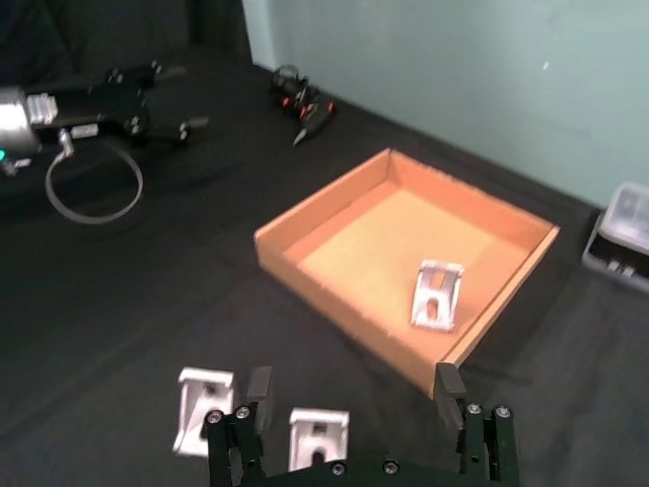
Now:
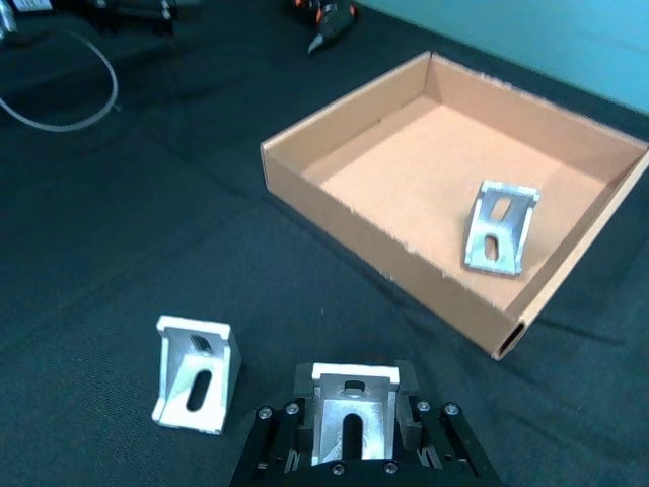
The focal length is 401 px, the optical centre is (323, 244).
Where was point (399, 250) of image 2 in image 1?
[355, 317]
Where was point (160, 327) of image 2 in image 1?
[181, 377]
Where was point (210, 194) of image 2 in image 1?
[214, 269]
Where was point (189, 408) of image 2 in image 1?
[200, 439]
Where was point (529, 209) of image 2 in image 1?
[458, 280]
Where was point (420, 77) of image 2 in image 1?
[382, 168]
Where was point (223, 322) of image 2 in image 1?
[227, 373]
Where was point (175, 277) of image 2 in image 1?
[188, 338]
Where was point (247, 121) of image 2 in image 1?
[244, 206]
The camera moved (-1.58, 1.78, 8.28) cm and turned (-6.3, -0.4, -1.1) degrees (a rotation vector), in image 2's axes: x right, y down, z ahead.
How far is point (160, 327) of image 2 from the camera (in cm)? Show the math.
Same point in image 1: (181, 377)
Lens distortion: small
Without the rotation = (181, 377) rotated by (6.3, 0.4, 1.1) degrees = (186, 327)
Parallax in x = 186 - 160 = 26 px
Pixels from centre = 186 - 323 = -137 px
Depth = (focal length · move right - pixels from centre · move ahead) / parallax = (401 · (-1.58) - (-137) · 8.28) / 26 = (-633.58 - (-1134.36)) / 26 = 500.78 / 26 = 19.3 cm
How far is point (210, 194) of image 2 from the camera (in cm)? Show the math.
Same point in image 1: (214, 269)
Lens distortion: small
Without the rotation = (214, 269) rotated by (6.3, 0.4, 1.1) degrees = (217, 223)
Parallax in y = 223 - 194 = 29 px
Pixels from centre = 223 - 244 = -21 px
Depth = (focal length · move down - pixels from centre · move ahead) / parallax = (401 · 1.78 - (-21) · 8.28) / 29 = (713.78 - (-173.88)) / 29 = 887.66 / 29 = 30.6 cm
